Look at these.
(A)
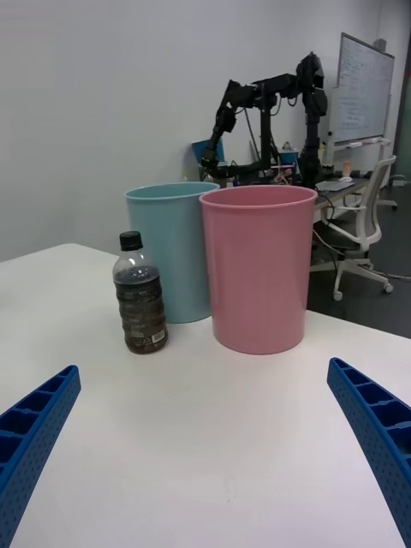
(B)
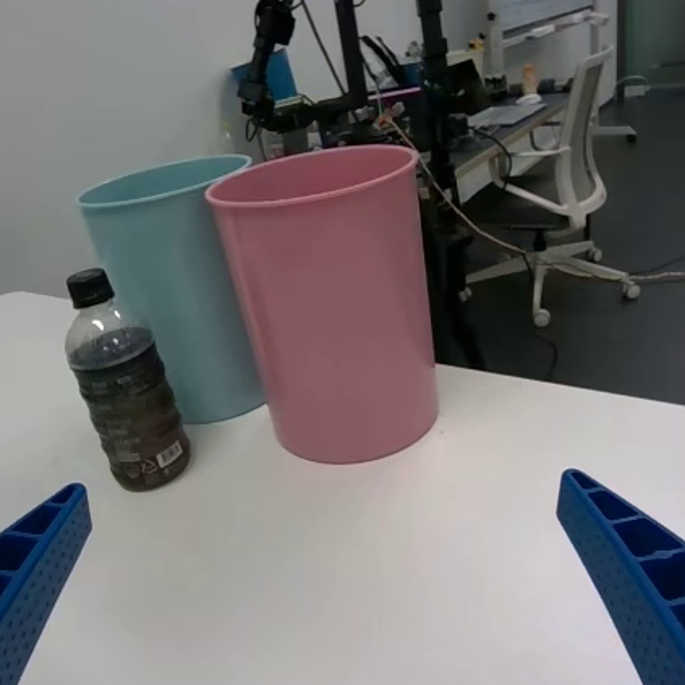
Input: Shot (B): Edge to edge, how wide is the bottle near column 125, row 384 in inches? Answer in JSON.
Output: {"result_in": 2.7}
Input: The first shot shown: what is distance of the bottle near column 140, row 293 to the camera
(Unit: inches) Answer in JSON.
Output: {"result_in": 18.7}
